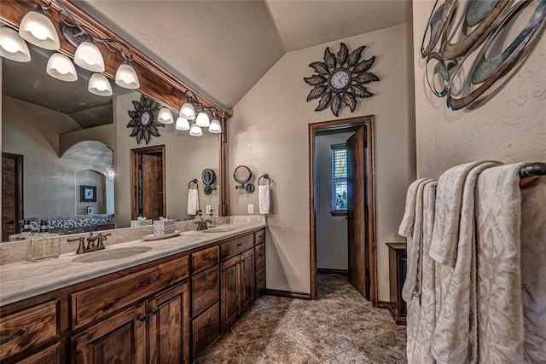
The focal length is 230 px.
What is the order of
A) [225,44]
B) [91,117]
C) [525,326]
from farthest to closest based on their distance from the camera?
[225,44]
[91,117]
[525,326]

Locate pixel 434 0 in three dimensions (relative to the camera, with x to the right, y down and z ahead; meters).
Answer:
(0.82, -0.92, 1.17)

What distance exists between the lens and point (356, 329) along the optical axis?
7.09 feet

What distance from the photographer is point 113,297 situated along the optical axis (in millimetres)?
1128

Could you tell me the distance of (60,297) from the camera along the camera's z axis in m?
0.93

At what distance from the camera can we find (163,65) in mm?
2180

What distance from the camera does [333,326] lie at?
7.26 feet

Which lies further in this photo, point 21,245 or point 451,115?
point 21,245

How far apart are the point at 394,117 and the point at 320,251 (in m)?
2.42

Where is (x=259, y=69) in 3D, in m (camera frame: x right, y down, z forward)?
(-0.17, -1.45, 2.96)

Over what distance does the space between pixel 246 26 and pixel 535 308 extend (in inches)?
107

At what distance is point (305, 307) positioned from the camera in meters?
2.62

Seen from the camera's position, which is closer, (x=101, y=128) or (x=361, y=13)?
(x=101, y=128)

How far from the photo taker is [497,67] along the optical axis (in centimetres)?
70

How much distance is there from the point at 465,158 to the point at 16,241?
221cm

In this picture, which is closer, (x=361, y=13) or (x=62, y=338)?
(x=62, y=338)

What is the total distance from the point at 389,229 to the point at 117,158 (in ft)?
9.14

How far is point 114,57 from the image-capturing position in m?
1.78

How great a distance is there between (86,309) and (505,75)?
178 cm

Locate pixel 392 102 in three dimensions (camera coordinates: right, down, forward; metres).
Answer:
(1.35, -0.90, 2.61)

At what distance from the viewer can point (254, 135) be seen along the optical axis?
10.3 feet

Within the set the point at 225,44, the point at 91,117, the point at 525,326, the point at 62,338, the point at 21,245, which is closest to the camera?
the point at 525,326

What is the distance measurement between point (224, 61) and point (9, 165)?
202 cm
